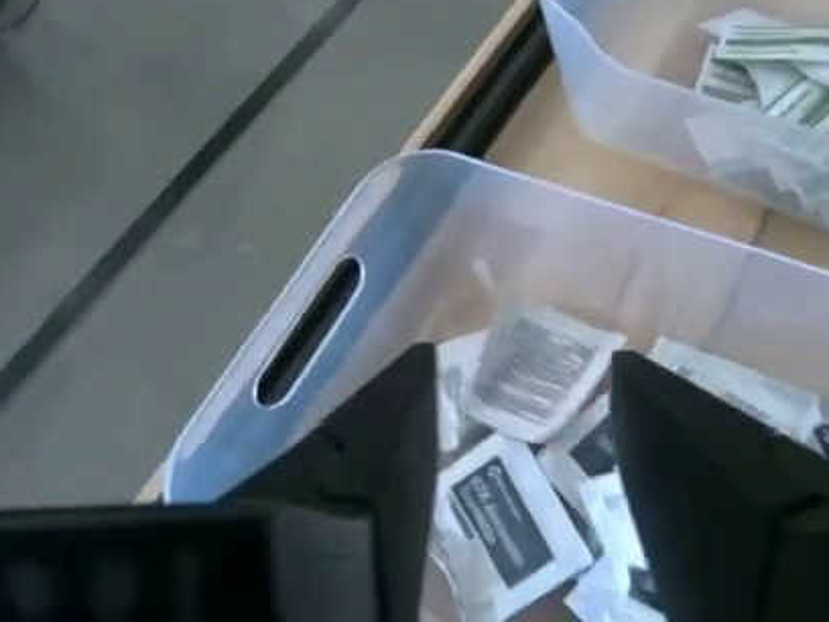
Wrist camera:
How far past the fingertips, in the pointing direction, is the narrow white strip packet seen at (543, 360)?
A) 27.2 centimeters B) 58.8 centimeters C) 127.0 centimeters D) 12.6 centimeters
D
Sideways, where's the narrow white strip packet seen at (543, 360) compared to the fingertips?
right by 1.7 centimeters
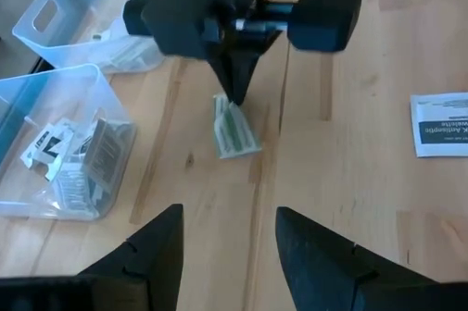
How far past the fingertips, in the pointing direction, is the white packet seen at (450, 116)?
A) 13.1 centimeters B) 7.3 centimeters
A
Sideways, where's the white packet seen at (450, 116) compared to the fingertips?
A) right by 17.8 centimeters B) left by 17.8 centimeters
A
